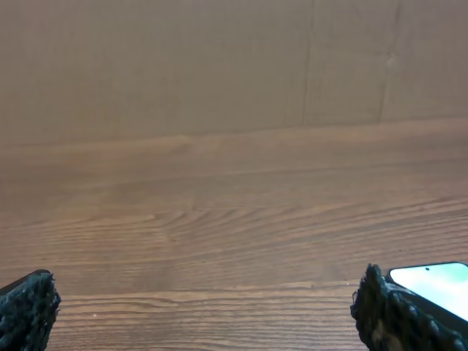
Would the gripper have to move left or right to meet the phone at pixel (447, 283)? Right for the phone at pixel (447, 283).
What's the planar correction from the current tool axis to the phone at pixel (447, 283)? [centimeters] Move 20 cm right and 13 cm down.
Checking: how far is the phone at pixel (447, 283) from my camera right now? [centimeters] Its depth is about 27 cm.
